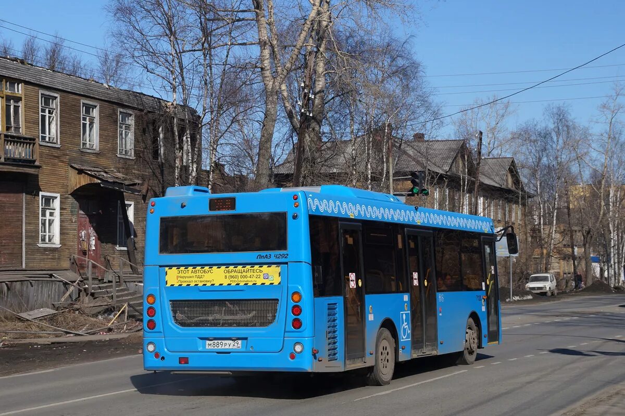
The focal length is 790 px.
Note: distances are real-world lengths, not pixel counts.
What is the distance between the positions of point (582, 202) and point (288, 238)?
73.6 meters

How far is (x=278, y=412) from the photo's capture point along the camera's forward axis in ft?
31.2

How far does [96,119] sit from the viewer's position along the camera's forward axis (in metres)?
30.2

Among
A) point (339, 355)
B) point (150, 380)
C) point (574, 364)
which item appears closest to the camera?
point (339, 355)

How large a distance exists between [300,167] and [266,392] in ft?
52.6

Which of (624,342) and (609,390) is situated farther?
(624,342)

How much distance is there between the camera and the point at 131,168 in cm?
3203

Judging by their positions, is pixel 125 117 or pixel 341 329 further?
pixel 125 117

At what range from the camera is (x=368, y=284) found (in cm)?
1158

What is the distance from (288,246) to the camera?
1016cm

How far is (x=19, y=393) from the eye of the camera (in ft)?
38.2

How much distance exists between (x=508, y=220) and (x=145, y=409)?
69.3 metres

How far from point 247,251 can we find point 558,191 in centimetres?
6310

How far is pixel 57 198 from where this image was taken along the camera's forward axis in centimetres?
2855

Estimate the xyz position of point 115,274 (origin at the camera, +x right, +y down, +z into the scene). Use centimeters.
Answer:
(-709, 239, 2827)

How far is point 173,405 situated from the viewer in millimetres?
10055

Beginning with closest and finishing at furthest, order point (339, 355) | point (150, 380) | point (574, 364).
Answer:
point (339, 355) → point (150, 380) → point (574, 364)

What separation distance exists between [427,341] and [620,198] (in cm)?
6306

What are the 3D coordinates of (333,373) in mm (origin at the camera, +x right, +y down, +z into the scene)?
(286, 2240, 10641)

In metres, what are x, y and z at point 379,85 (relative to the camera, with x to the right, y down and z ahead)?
(2.52, -4.62, 29.62)

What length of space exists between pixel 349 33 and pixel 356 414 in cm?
2223

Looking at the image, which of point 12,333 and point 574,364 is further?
point 12,333

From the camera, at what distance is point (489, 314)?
16500 millimetres
